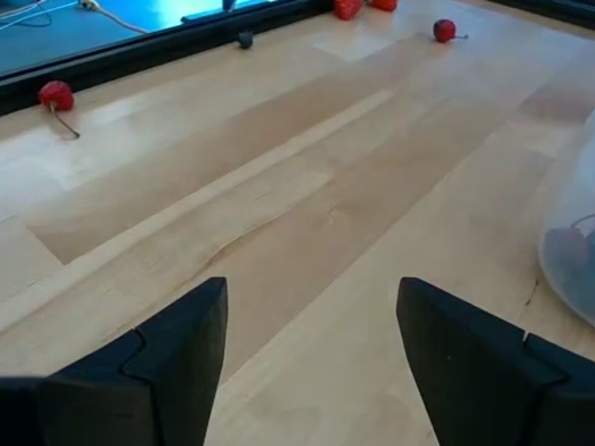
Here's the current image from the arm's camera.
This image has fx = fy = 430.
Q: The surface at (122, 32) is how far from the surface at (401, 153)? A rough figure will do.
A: Somewhere around 247 cm.
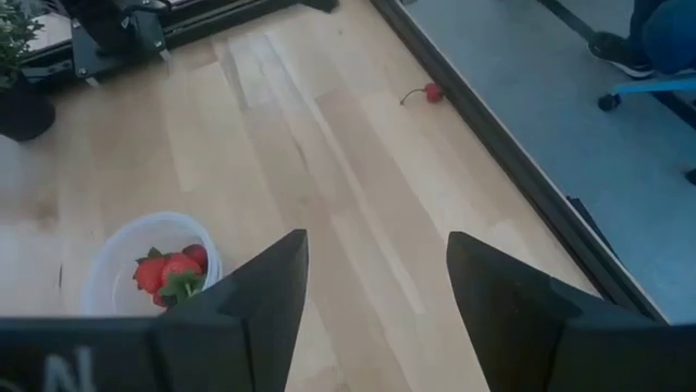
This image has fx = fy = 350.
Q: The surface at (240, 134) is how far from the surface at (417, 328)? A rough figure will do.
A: Somewhere around 30 cm.
